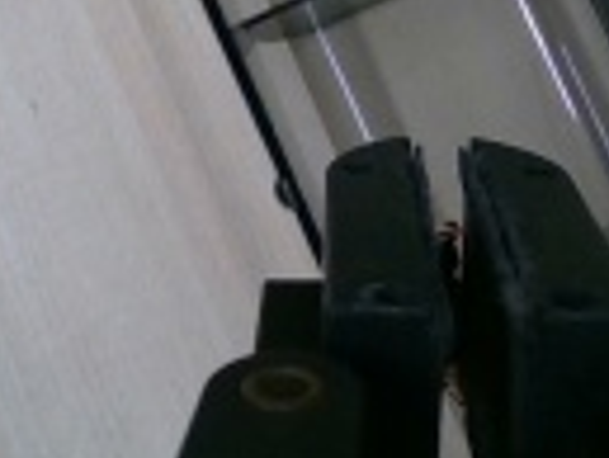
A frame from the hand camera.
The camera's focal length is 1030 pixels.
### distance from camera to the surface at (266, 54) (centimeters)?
Its depth is about 19.7 cm.

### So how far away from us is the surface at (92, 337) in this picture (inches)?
That's 7.9 in.

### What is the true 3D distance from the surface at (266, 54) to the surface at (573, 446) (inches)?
approx 5.5 in

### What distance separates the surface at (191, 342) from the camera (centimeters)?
Looks like 20.0 cm.

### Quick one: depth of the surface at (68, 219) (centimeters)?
20.1 cm, roughly.

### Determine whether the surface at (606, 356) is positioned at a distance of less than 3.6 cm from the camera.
no

